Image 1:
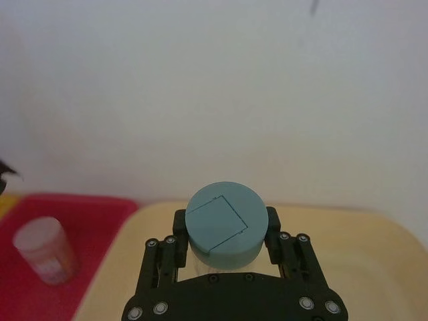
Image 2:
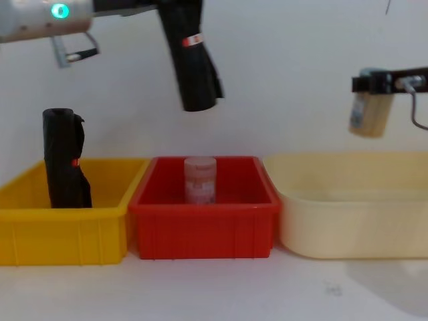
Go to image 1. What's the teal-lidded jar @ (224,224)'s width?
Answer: 4.9 cm.
